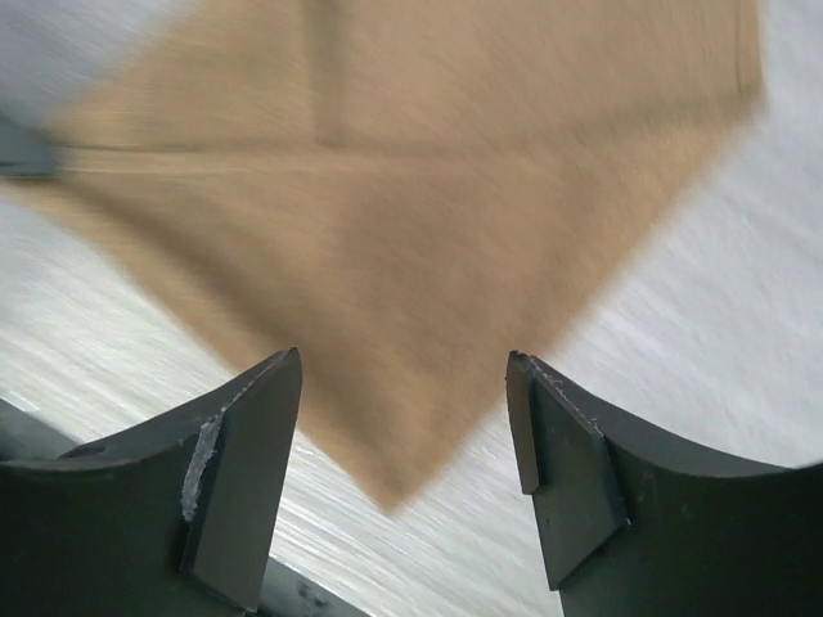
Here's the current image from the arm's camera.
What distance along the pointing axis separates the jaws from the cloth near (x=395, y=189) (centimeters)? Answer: approx. 12.3 cm
